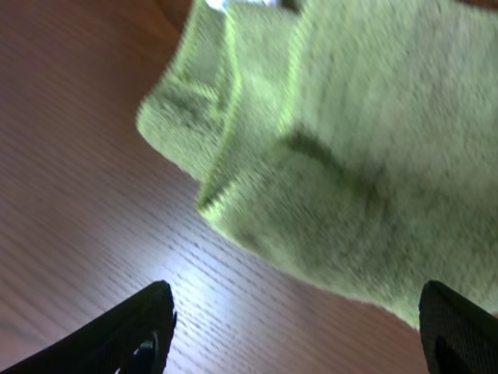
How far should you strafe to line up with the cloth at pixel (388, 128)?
Right 1.4 inches.
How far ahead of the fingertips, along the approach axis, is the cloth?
2.1 inches.
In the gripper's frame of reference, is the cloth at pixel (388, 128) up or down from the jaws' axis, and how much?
Up 1.5 inches.
